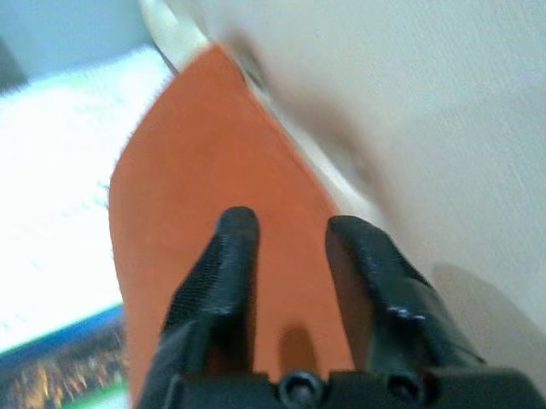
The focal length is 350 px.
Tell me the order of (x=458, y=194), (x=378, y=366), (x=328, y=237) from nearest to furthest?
(x=378, y=366)
(x=328, y=237)
(x=458, y=194)

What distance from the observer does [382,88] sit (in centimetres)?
18.0

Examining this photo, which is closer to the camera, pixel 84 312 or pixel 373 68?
pixel 373 68

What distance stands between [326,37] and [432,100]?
8.7 centimetres

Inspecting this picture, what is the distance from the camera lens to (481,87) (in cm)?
13.2

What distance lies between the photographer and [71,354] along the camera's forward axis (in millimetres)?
338

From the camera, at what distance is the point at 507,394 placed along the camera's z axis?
0.170ft

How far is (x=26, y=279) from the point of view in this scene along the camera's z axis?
1.353 feet

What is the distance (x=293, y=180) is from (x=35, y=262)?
0.38 meters

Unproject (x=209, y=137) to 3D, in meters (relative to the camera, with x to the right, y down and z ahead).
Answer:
(-0.051, -0.051, 0.273)

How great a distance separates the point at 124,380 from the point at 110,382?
0.01 meters

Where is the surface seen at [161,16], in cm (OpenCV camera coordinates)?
(-20.9, -34.6, 64.2)

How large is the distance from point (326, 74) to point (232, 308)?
196 millimetres

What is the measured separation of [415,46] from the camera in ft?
0.50

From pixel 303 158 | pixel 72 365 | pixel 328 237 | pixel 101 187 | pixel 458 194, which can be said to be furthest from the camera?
pixel 101 187

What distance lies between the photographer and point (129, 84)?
2.539 feet

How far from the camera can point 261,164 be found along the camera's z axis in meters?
0.25

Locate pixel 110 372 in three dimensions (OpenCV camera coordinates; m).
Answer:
(-0.153, 0.160, 0.324)

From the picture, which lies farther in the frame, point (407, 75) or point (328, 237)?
point (407, 75)

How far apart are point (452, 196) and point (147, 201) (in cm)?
21.8

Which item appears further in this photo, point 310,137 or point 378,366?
point 310,137

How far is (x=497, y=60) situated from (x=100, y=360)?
382 mm

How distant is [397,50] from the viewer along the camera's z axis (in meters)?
0.16
